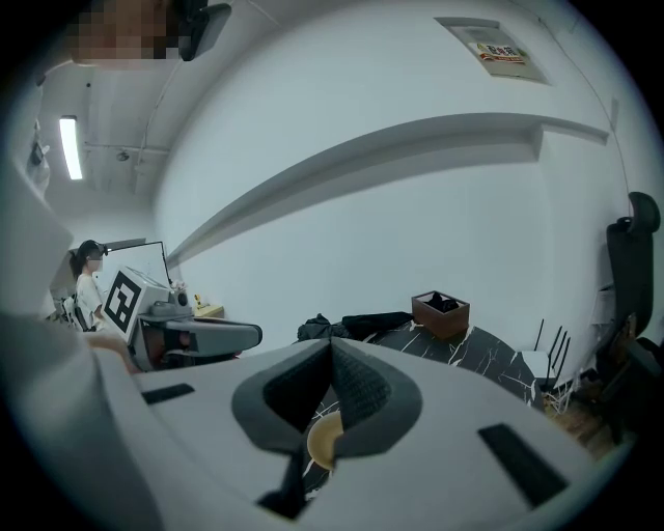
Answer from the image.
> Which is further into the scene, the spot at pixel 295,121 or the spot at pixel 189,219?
the spot at pixel 189,219
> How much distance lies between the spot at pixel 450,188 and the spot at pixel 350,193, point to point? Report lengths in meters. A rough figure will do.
0.44m
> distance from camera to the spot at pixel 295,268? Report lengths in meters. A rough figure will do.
0.90m
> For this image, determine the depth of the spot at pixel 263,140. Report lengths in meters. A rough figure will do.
0.66m
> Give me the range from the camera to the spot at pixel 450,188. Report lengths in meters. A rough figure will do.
0.52m
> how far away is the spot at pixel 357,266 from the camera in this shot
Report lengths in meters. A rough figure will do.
0.74m
